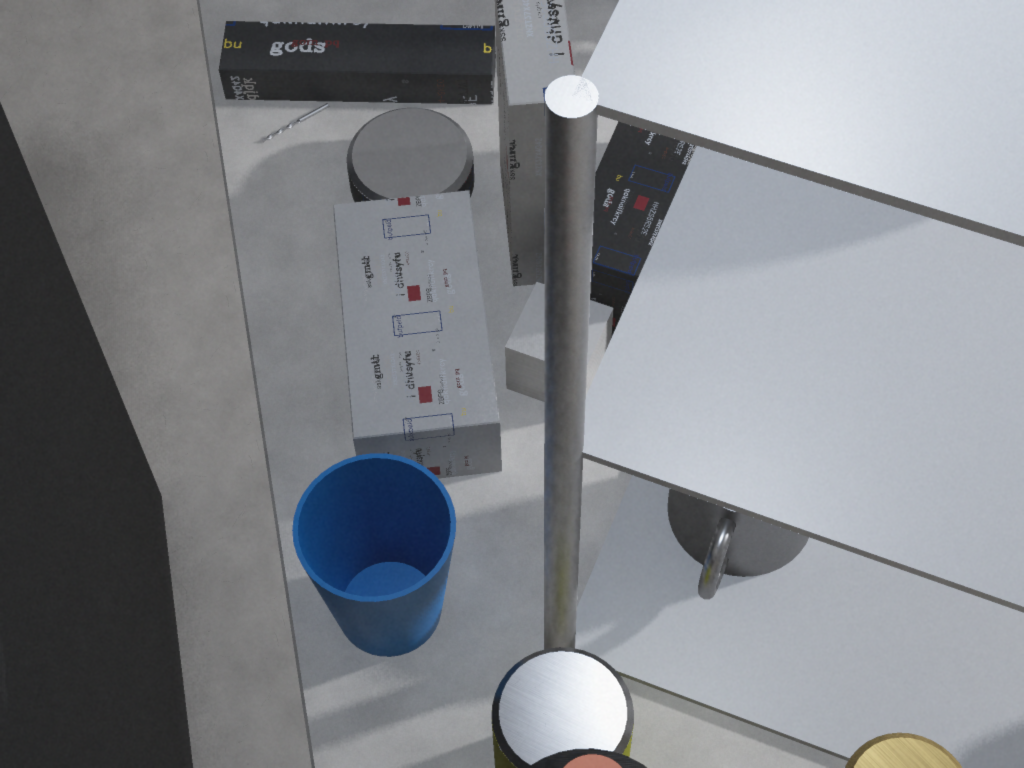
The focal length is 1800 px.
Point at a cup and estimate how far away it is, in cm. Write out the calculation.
Location: (378, 549)
Opposite edges: (293, 538), (449, 566)
Apparent size = √((449 - 293)² + (566 - 538)²) = 158 px
Real size ≈ 8.7 cm
Distance from the camera = focal length · real size / apparent size = 1800 · 8.7 / 158 = 99.1 cm
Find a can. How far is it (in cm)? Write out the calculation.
Location: (409, 156)
Opposite edges: (347, 155), (472, 151)
Apparent size = √((472 - 347)² + (155 - 151)²) = 125 px
Real size ≈ 8.4 cm
Distance from the camera = focal length · real size / apparent size = 1800 · 8.4 / 125 = 121.0 cm
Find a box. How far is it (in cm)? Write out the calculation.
Location: (417, 333)
Opposite edges: (345, 345), (487, 330)
Apparent size = √((487 - 345)² + (345 - 330)²) = 143 px
Real size ≈ 8.7 cm
Distance from the camera = focal length · real size / apparent size = 1800 · 8.7 / 143 = 109.5 cm
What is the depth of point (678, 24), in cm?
63.4
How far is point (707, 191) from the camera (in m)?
0.91
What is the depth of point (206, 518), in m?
2.15
